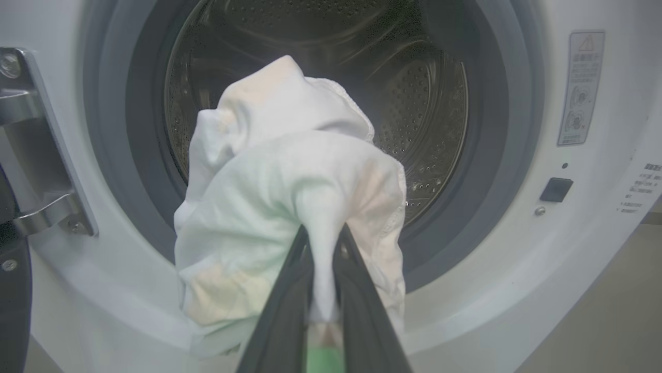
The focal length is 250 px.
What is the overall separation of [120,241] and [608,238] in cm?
42.2

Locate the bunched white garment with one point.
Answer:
(290, 207)

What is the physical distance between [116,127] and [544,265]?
0.365 m

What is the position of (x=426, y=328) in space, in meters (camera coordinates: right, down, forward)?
(0.106, 0.163, 0.279)

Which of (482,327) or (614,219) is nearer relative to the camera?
(614,219)

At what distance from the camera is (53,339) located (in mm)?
237

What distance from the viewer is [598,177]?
19.6 cm

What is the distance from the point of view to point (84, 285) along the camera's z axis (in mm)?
209

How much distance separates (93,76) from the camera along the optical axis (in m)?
0.141

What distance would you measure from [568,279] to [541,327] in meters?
0.081

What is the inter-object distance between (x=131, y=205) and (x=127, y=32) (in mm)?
118

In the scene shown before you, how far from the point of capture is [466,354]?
11.58 inches

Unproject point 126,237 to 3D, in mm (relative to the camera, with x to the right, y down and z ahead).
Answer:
(-165, 46, 203)

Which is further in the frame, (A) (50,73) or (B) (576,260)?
(B) (576,260)

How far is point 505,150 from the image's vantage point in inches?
7.37

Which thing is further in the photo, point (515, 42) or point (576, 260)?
point (576, 260)

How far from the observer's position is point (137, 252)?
0.210 meters

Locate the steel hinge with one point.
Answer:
[35,155]

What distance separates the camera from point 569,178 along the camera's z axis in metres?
0.201

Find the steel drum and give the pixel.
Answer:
(430, 103)
